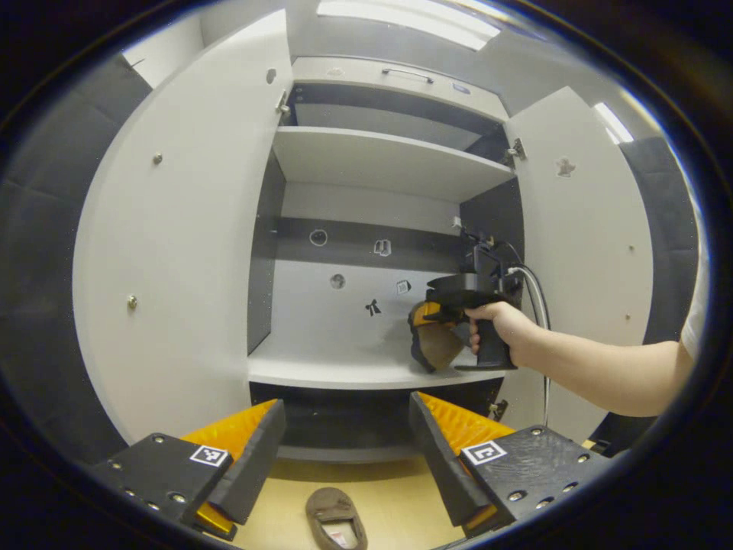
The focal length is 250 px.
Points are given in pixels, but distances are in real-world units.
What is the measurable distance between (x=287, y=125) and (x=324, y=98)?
13.7 centimetres

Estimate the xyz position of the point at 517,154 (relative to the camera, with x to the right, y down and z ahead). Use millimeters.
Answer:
(356, -309, 414)

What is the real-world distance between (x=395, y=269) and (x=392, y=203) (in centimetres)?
20.3

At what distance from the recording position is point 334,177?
57.8 centimetres

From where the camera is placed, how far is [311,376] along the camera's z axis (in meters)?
0.347

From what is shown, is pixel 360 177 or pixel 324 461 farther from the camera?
pixel 360 177

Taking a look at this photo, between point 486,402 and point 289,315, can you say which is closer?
point 486,402

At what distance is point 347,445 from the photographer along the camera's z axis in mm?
398

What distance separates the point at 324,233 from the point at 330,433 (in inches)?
22.10

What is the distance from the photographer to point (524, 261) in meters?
0.423

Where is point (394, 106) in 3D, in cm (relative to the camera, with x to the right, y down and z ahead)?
(8.6, -48.0, 47.4)

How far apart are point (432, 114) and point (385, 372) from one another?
68.1cm

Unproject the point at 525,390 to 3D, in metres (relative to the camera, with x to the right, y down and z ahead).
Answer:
(0.316, 0.247, 0.345)

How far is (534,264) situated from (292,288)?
57.1 cm

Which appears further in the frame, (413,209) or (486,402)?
(413,209)

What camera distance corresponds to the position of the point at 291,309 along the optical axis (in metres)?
0.611

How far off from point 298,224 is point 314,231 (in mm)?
46

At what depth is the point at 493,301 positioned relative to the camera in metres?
0.286

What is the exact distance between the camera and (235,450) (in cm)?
6.7

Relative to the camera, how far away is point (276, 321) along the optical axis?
23.86 inches

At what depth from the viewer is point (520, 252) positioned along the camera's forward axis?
43.7 cm
